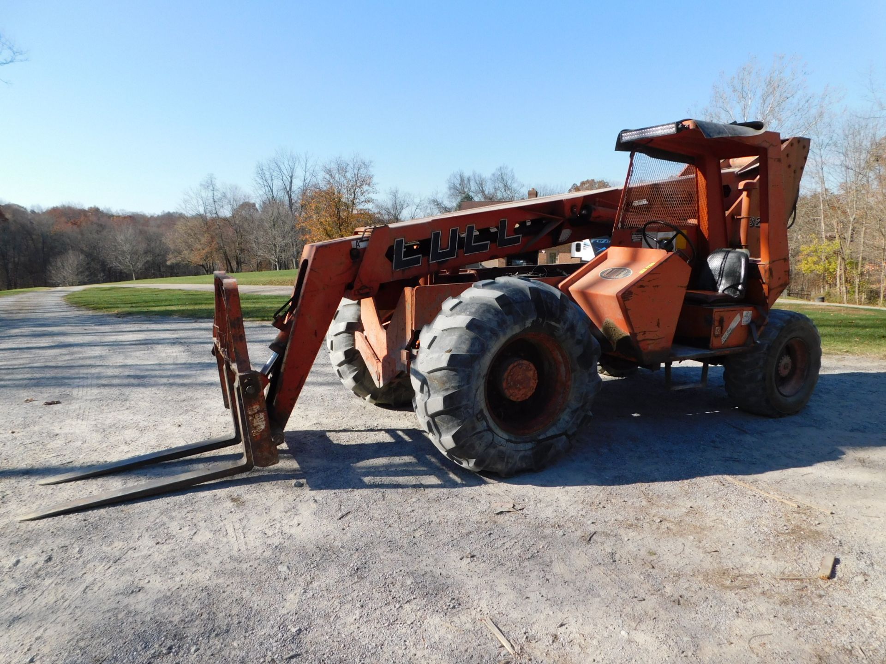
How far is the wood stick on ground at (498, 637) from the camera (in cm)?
257.4
